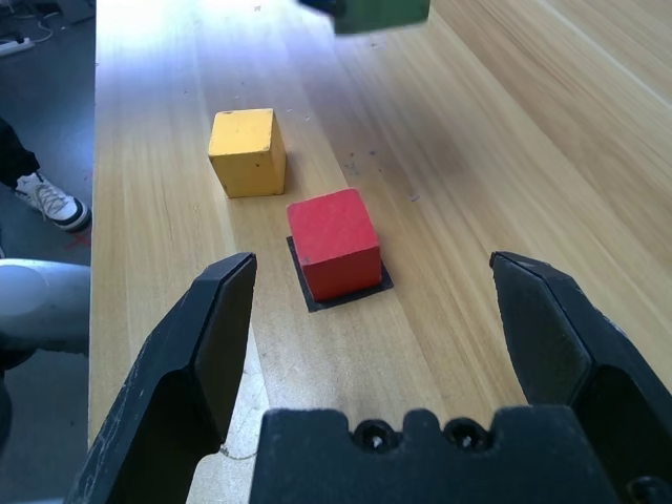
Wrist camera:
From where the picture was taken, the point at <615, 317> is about 21.0 centimeters away.
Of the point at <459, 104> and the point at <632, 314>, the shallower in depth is the point at <632, 314>.
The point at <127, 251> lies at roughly 26.7 centimeters from the camera.
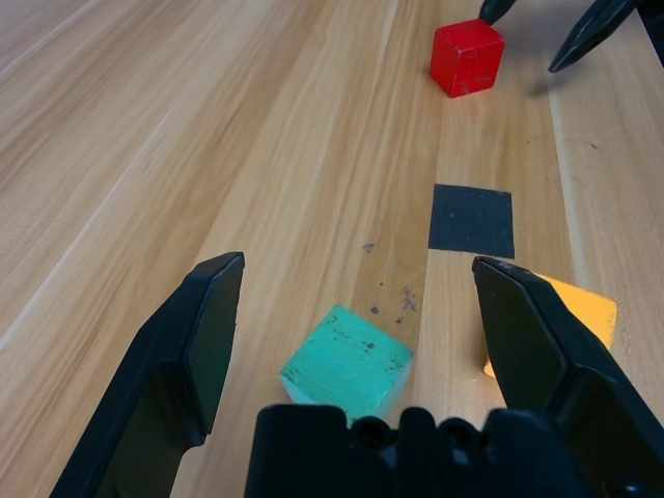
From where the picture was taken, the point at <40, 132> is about 35.1 centimeters away.
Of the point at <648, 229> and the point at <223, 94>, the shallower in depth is the point at <648, 229>.
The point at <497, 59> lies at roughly 31.7 centimeters from the camera.
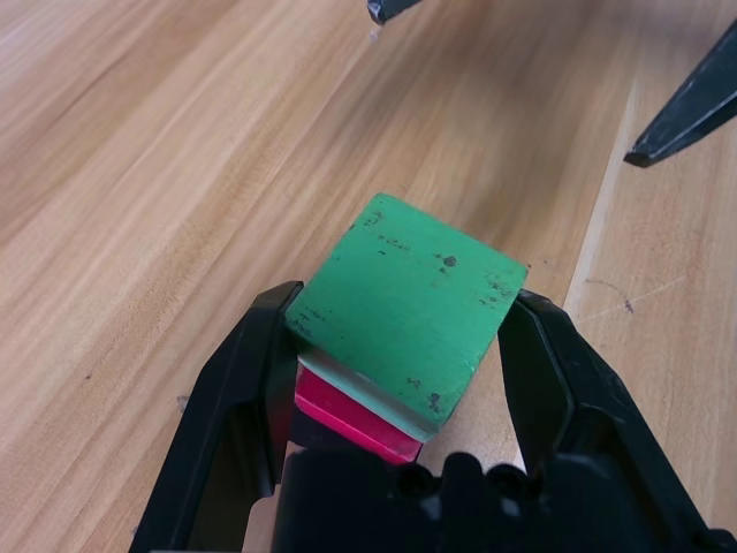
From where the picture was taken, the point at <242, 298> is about 18.7 centimeters away.
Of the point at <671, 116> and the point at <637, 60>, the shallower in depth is the point at <671, 116>.
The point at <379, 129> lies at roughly 22.7 centimeters from the camera.
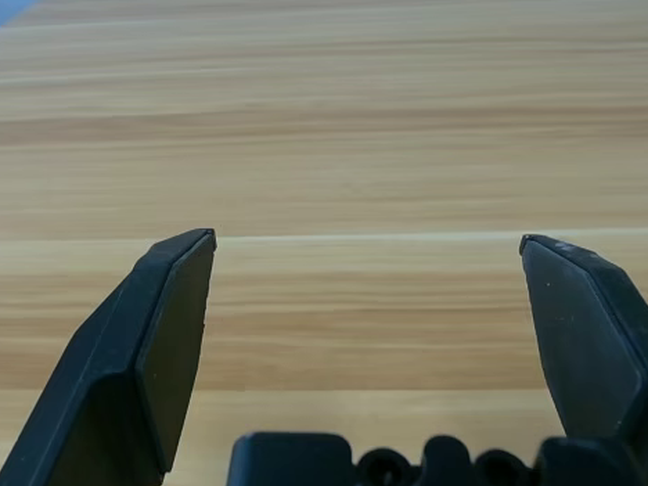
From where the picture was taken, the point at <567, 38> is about 35.4 centimeters away.
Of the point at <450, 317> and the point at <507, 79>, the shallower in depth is the point at <450, 317>.
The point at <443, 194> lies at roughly 24.1 centimeters from the camera.
